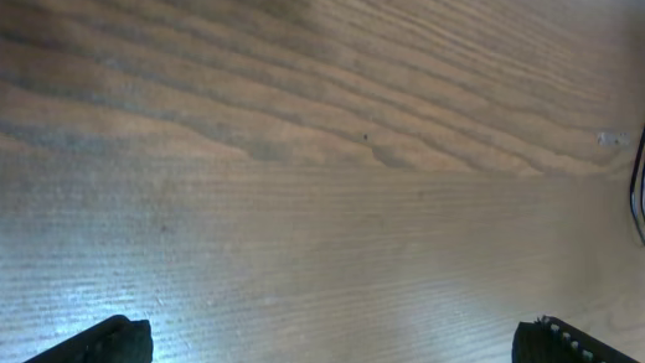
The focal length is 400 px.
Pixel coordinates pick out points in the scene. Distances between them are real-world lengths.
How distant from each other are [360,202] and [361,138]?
39 mm

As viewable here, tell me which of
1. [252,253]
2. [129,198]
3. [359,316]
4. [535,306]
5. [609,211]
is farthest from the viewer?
[609,211]

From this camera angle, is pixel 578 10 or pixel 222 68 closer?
pixel 222 68

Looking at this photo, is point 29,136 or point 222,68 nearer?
point 29,136

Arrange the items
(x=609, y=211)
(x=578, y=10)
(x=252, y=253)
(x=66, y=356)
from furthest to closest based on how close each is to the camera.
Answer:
(x=609, y=211)
(x=578, y=10)
(x=252, y=253)
(x=66, y=356)

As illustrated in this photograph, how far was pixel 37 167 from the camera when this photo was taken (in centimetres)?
15.6

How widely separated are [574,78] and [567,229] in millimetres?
153

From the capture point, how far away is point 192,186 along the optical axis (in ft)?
0.621

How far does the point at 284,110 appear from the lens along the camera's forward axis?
0.688 ft

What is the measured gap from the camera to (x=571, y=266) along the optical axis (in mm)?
428

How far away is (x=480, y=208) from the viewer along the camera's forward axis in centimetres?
31.8

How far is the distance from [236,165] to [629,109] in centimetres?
47.2

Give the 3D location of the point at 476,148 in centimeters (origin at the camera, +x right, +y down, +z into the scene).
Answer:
(11.7, -2.5, 30.3)

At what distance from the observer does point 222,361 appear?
21.1cm

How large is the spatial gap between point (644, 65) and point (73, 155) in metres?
0.567

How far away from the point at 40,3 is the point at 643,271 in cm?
73.8

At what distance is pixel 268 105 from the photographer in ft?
0.672

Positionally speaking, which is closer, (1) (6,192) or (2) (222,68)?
(1) (6,192)

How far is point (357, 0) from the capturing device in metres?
0.225

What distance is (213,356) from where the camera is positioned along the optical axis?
0.208 meters

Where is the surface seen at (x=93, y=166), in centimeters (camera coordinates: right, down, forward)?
(-9.3, -0.6, 16.6)

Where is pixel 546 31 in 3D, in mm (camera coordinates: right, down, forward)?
(187, -125, 333)

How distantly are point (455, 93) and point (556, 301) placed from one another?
11.23 inches
